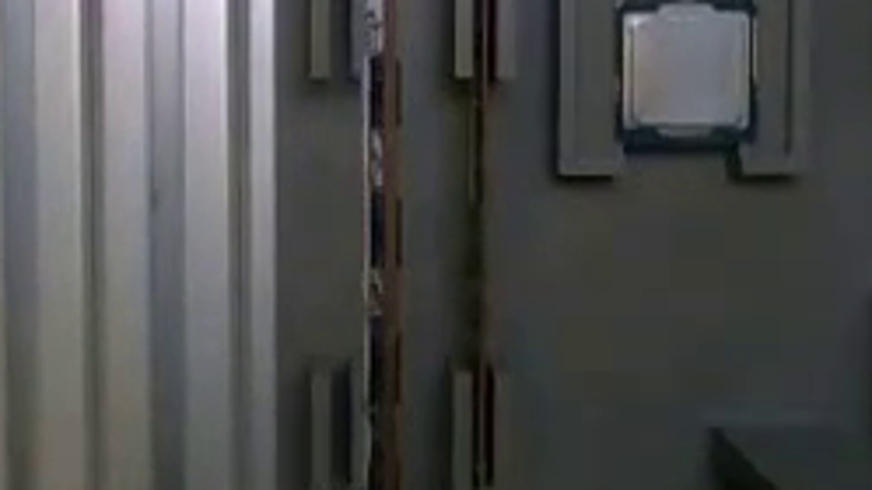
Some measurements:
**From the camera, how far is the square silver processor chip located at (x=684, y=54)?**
35.3 centimeters

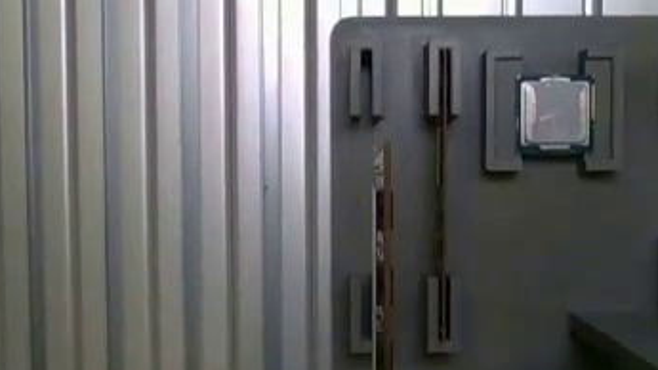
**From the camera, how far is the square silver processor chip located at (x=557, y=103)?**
35.2 centimeters

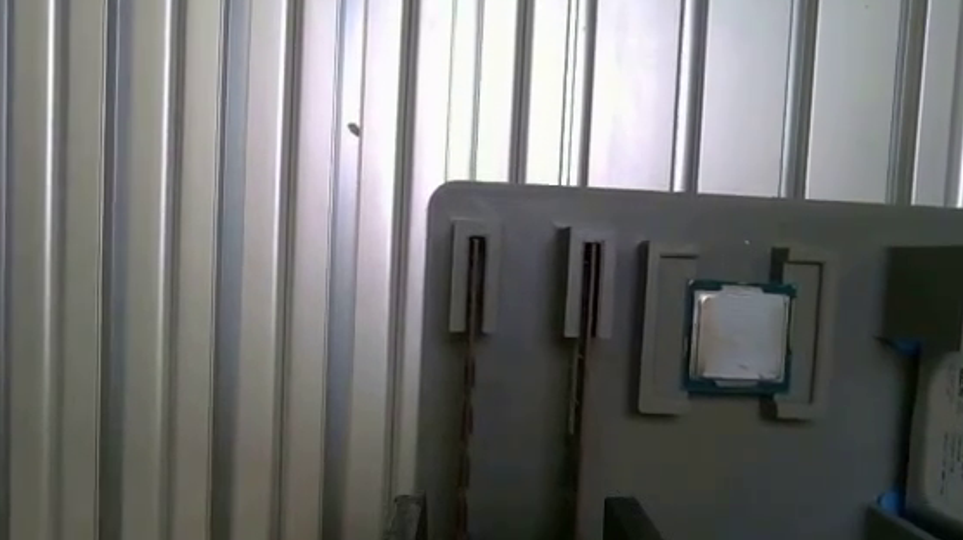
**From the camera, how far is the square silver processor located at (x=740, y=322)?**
22.6 centimeters

